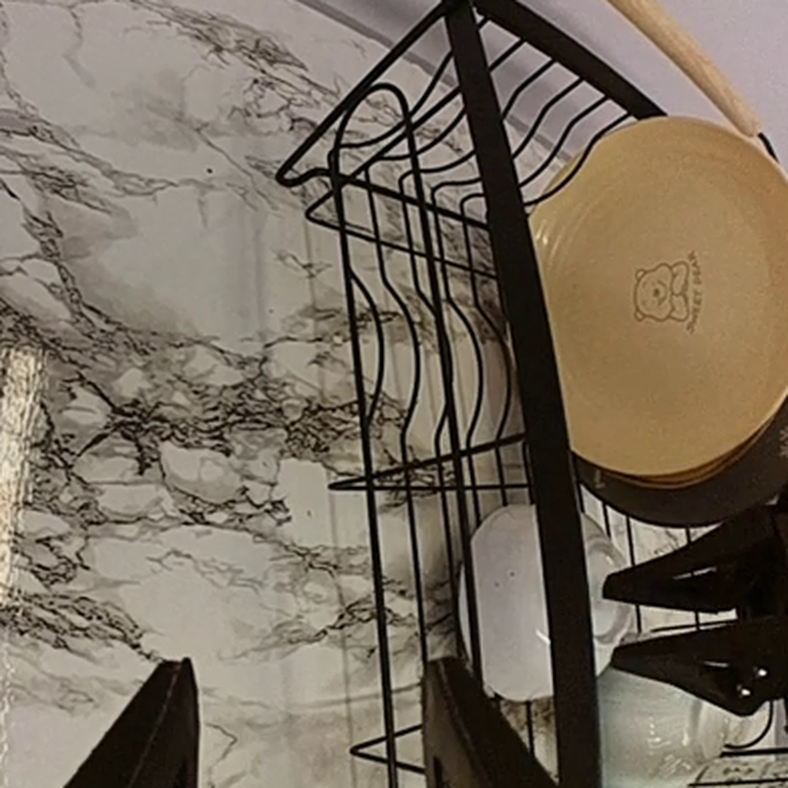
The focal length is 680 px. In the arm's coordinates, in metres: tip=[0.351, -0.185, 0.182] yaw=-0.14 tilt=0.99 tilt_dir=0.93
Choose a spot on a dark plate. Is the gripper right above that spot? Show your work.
Dark plate: pixel (758, 475)
Going straight down, the gripper lands at: (37, 636)
Offset right in the image ≈ 0.331 m
Offset up in the image ≈ 0.063 m
Image right, in the arm's axes = (cos(yaw), sin(yaw)) = (cos(-0.14), sin(-0.14)) = (0.990, -0.140)
Image up, in the arm's axes = (-sin(yaw), cos(yaw)) = (0.140, 0.990)
Move = offset right * image right + offset up * image up = 0.331 * (0.990, -0.140) + 0.063 * (0.140, 0.990) = (0.337, 0.016) m
Target = tip + move = (0.351, -0.185) + (0.337, 0.016) = (0.688, -0.169) m
Length of the move = sqrt(0.337^2 + 0.016^2) = 0.337 m
Lined up (within 0.02 m)? 0.337 >= 0.02, so no
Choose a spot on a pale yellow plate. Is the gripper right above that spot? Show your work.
Pale yellow plate: pixel (678, 248)
Going straight down, the gripper lands at: (37, 636)
Offset right in the image ≈ 0.276 m
Offset up in the image ≈ 0.186 m
Image right, in the arm's axes = (cos(yaw), sin(yaw)) = (cos(-0.14), sin(-0.14)) = (0.990, -0.140)
Image up, in the arm's axes = (-sin(yaw), cos(yaw)) = (0.140, 0.990)
Move = offset right * image right + offset up * image up = 0.276 * (0.990, -0.140) + 0.186 * (0.140, 0.990) = (0.299, 0.145) m
Target = tip + move = (0.351, -0.185) + (0.299, 0.145) = (0.650, -0.040) m
Length of the move = sqrt(0.299^2 + 0.145^2) = 0.332 m
Lined up (within 0.02 m)? 0.332 >= 0.02, so no
